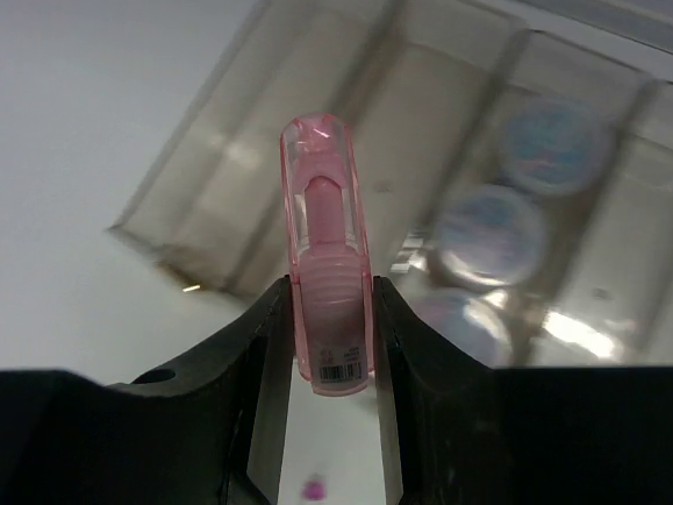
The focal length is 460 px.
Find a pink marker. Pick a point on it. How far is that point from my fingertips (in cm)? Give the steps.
Where the fingertips would meet: at (334, 288), depth ≈ 14.9 cm
Pink marker: at (329, 257), depth ≈ 13.7 cm
Ahead = object depth - fingertip depth = 13.7 - 14.9 = -1.2 cm
Right of the fingertips ≈ -0.1 cm
Down from the fingertips ≈ -1.1 cm
Total distance = √(ahead² + right² + down²) = √((-1.2)² + (-0.1)² + (-1.1)²) = 1.6 cm
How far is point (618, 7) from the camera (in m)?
0.352
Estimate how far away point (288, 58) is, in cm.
35.3
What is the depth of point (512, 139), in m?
0.271
